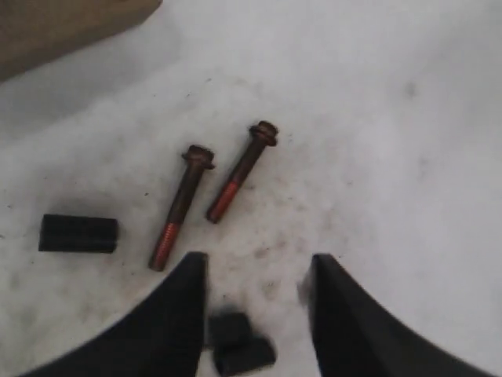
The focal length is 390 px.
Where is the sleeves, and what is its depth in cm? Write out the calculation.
Position in the image: (78, 234)
Endpoints: (78, 252), (79, 216)
Apparent size = sqrt((79 - 78)^2 + (252 - 216)^2) = 36 px
Actual size: about 1.7 cm
Distance = focal length * actual size / apparent size = 390 * 1.7 / 36 = 18.4 cm
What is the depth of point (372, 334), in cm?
7.3
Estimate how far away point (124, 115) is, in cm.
20.8
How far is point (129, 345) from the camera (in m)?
0.069
